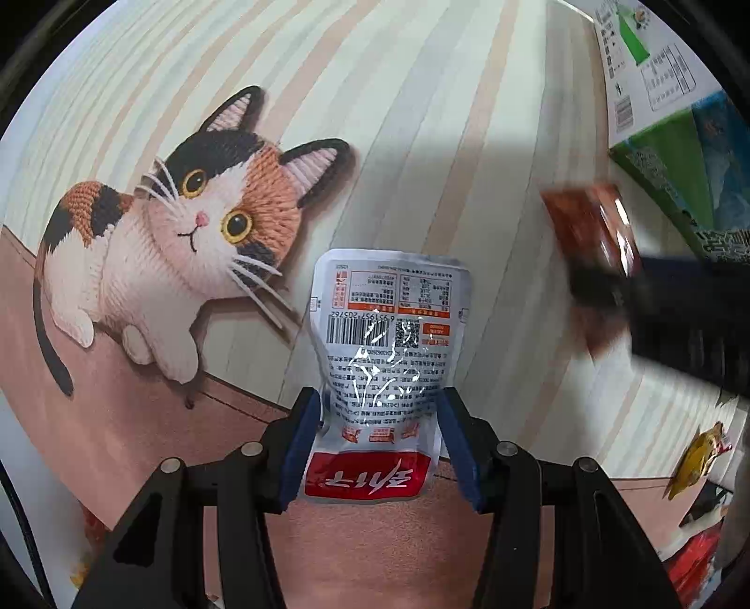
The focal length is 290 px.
<question>Going from the bottom of the image toward the top, which do you get to later: the silver snack pouch or the brown packet seen at (591, 225)?
a) the brown packet
b) the silver snack pouch</question>
<answer>a) the brown packet</answer>
<question>If a strip of tape covers one side edge of the picture far enough to hide the brown packet seen at (591, 225) but not the silver snack pouch, which edge is it on: right or left?
a) right
b) left</question>
<answer>a) right</answer>
<question>Taking the top-left corner as the origin, which would have the minimum y pixel coordinate, the brown packet seen at (591, 225) or the silver snack pouch?
a) the brown packet
b) the silver snack pouch</question>
<answer>a) the brown packet</answer>
<question>Which way should the camera turn, right or left, for the brown packet seen at (591, 225) to still be visible after whatever is at the centre of the current view has left the frame?
a) left
b) right</question>
<answer>b) right</answer>
